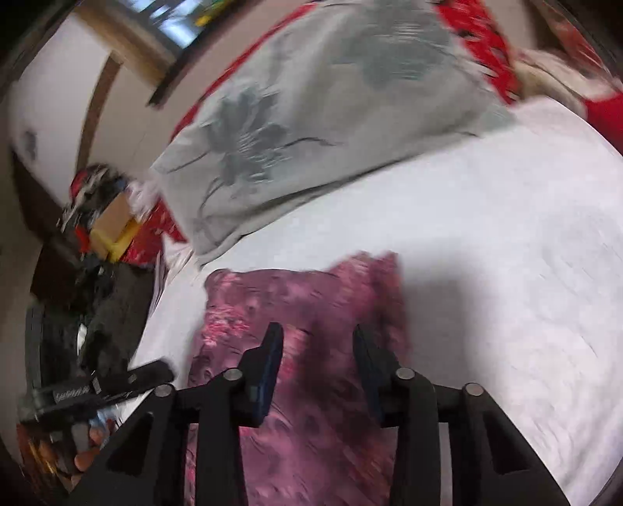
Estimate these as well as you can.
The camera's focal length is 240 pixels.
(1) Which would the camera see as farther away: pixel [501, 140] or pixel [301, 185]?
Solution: pixel [301, 185]
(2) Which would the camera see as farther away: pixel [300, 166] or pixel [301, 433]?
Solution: pixel [300, 166]
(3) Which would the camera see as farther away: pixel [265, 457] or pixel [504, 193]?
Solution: pixel [504, 193]
